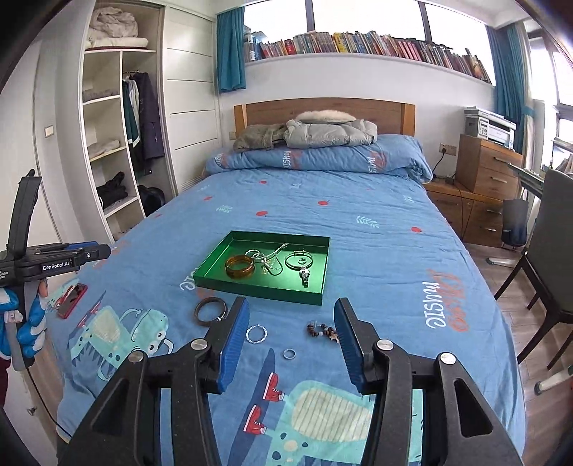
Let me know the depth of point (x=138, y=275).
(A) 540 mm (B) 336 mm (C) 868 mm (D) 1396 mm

(A)

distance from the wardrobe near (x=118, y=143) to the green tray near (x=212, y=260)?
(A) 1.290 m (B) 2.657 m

(A)

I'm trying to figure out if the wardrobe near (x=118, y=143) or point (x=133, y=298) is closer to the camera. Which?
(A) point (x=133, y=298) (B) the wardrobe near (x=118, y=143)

(A)

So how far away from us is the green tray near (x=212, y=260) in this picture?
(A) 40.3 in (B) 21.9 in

(B)

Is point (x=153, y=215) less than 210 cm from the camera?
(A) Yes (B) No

(A)

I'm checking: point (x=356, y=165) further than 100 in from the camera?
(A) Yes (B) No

(B)

